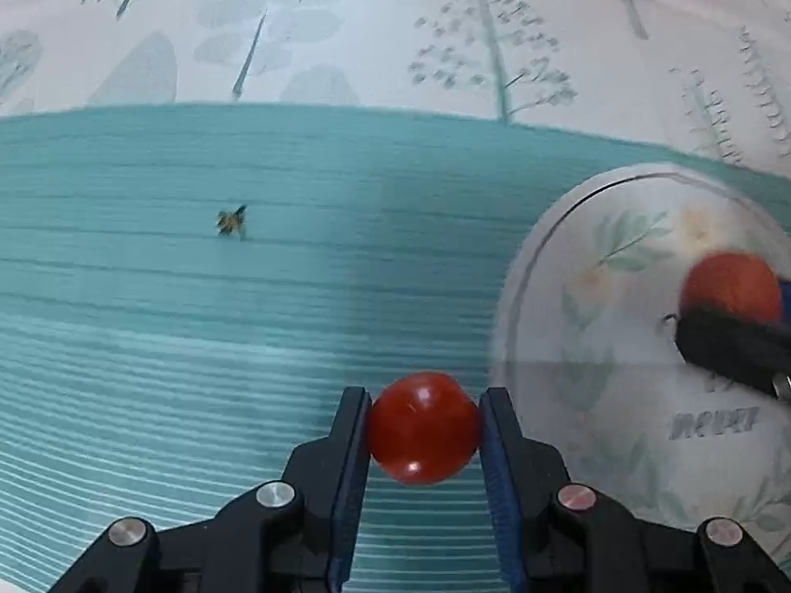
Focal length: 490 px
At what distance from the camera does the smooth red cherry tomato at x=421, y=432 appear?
The range from the camera to the smooth red cherry tomato at x=421, y=432 is 10.9 centimetres.

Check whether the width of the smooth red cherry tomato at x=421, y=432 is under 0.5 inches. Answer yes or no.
no

